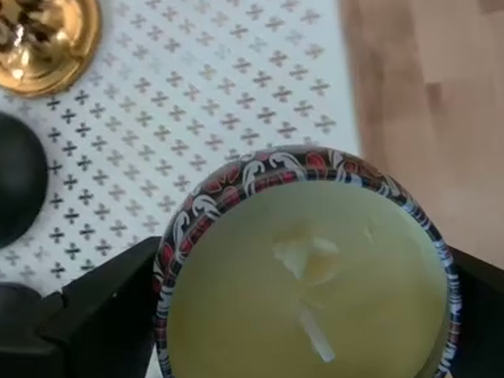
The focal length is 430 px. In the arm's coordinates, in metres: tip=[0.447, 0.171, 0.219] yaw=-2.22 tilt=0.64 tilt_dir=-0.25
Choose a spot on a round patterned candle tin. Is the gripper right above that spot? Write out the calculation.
Round patterned candle tin: pixel (307, 287)
Where the gripper would land: (294, 257)
Offset right in the picture ≈ 0.005 m
Offset up in the picture ≈ -0.008 m
Picture right, in the arm's axes = (cos(yaw), sin(yaw)) = (cos(-2.22), sin(-2.22)) = (-0.605, -0.797)
Picture up, in the arm's axes = (-sin(yaw), cos(yaw)) = (0.797, -0.605)
Move = offset right · picture right + offset up · picture up = 0.005 · (-0.605, -0.797) + (-0.008) · (0.797, -0.605) = (-0.009, 0.001) m
Goal = tip + move = (0.447, 0.171) + (-0.009, 0.001) = (0.438, 0.172) m
Distance to move = √((-0.009)² + 0.001²) = 0.009 m
Lined up (within 0.02 m)? 0.009 < 0.02, so yes
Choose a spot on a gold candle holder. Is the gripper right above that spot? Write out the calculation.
Gold candle holder: pixel (39, 25)
Where the gripper would land: (294, 257)
Offset right in the picture ≈ -0.121 m
Offset up in the picture ≈ 0.109 m
Picture right, in the arm's axes = (cos(yaw), sin(yaw)) = (cos(-2.22), sin(-2.22)) = (-0.605, -0.797)
Picture up, in the arm's axes = (-sin(yaw), cos(yaw)) = (0.797, -0.605)
Move = offset right · picture right + offset up · picture up = -0.121 · (-0.605, -0.797) + 0.109 · (0.797, -0.605) = (0.160, 0.030) m
Goal = tip + move = (0.447, 0.171) + (0.160, 0.030) = (0.607, 0.201) m
Distance to move = √(0.160² + 0.030²) = 0.163 m
Lined up (within 0.02 m)? 0.163 ≥ 0.02, so no
